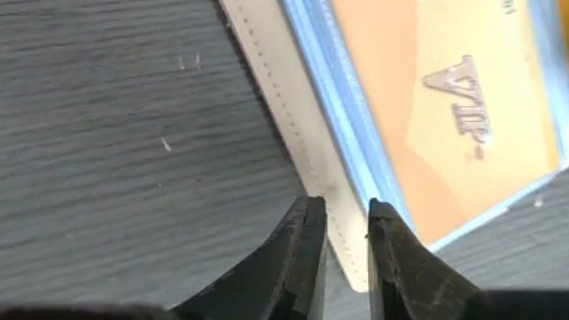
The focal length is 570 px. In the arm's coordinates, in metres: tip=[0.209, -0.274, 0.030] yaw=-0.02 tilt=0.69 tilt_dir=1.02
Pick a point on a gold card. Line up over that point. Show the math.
Gold card: at (432, 16)
Going straight down, the gripper lands at: (325, 194)
Offset right in the picture ≈ 0.029 m
Offset up in the picture ≈ 0.049 m
Picture right, in the arm's axes = (cos(yaw), sin(yaw)) = (cos(-0.02), sin(-0.02)) = (1.000, -0.020)
Picture up, in the arm's axes = (-sin(yaw), cos(yaw)) = (0.020, 1.000)
Move = offset right × picture right + offset up × picture up = 0.029 × (1.000, -0.020) + 0.049 × (0.020, 1.000) = (0.030, 0.048) m
Goal = tip + move = (0.209, -0.274) + (0.030, 0.048) = (0.239, -0.226) m
Length of the move = √(0.030² + 0.048²) = 0.057 m
Lined up already (within 0.02 m)? 0.057 ≥ 0.02, so no
